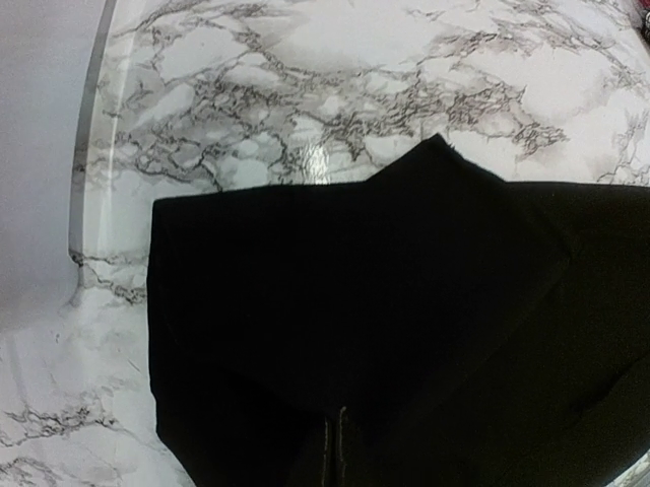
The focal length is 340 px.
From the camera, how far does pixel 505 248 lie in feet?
0.670

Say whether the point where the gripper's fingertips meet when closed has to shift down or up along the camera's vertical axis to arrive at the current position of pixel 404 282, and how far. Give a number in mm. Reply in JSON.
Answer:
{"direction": "up", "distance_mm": 34}

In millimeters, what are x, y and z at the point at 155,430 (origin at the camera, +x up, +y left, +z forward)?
(-108, 105, 168)

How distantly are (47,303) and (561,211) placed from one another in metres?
0.357

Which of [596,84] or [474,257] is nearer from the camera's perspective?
[474,257]

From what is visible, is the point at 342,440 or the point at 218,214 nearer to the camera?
the point at 342,440

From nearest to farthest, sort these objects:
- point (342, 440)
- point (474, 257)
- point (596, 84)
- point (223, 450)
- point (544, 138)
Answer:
1. point (342, 440)
2. point (223, 450)
3. point (474, 257)
4. point (544, 138)
5. point (596, 84)

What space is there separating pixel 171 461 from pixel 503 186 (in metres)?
0.279

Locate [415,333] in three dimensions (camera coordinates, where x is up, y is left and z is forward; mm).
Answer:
(-48, -49, 192)

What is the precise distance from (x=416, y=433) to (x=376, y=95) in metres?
0.215

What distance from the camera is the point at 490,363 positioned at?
19.7 cm

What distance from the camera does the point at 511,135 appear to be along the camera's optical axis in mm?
220

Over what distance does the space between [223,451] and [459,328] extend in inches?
6.21

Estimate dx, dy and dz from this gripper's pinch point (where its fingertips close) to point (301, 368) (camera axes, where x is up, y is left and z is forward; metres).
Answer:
(-0.013, 0.018, 0.089)

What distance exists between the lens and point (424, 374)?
0.190m

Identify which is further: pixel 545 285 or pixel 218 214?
pixel 545 285

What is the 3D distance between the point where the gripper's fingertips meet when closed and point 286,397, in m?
0.093

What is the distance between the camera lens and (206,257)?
0.599 feet

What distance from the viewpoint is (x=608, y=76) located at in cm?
25.4

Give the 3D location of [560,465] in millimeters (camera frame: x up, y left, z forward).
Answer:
(-173, -184, 196)

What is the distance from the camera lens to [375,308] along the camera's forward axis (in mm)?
191

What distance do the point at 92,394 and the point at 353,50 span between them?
0.280m

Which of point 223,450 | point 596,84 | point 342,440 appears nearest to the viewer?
point 342,440

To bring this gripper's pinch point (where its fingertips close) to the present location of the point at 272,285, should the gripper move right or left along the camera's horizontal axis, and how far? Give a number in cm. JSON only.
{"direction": "left", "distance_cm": 3.3}

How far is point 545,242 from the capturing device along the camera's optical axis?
0.208 metres

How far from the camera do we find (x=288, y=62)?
197 mm

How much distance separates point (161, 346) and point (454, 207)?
0.633 feet
